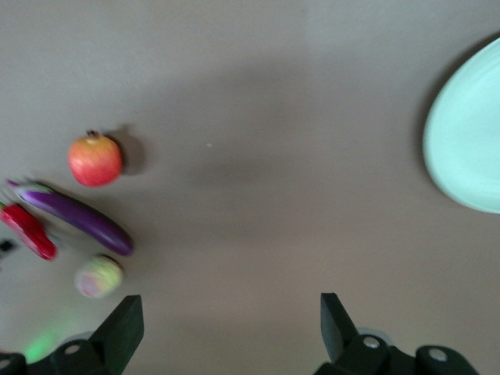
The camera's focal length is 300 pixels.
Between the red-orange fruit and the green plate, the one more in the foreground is the green plate.
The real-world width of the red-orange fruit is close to eight centimetres.
